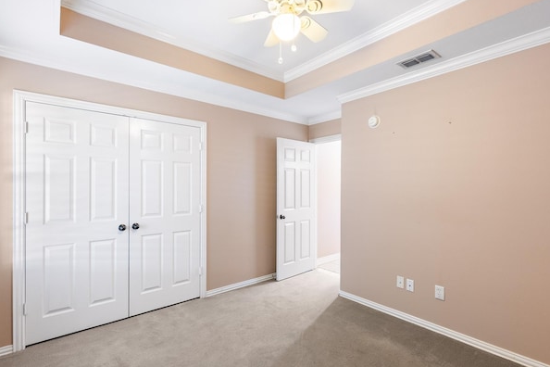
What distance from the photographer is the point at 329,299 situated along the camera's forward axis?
325 centimetres

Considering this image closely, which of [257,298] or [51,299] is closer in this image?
[51,299]

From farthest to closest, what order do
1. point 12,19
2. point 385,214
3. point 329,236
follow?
point 329,236
point 385,214
point 12,19

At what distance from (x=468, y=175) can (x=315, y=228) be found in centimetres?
245

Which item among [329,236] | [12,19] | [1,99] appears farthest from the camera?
[329,236]

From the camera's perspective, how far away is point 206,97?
10.8 ft

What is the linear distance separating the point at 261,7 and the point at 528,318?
3173mm

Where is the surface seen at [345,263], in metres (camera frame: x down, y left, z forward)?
(1.00, -0.89, 3.34)

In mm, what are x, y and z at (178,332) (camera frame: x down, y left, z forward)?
(1401, 912, 2487)

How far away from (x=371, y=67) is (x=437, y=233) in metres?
1.69

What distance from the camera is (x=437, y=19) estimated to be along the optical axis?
6.92ft

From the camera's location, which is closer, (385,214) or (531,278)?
(531,278)

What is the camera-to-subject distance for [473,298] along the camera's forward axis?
91.2 inches

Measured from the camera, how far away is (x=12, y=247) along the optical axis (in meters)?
2.20

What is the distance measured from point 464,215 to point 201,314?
2752 mm

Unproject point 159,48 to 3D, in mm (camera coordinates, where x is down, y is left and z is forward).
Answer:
(-1249, 1070, 2498)

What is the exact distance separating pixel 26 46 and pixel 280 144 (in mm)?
2768

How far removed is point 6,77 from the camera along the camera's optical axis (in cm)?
222

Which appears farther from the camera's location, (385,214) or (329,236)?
(329,236)

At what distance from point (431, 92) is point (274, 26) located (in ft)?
5.64

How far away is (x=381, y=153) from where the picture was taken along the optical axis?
9.93 ft

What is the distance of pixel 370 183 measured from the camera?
312cm

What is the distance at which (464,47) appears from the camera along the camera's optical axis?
86.9 inches
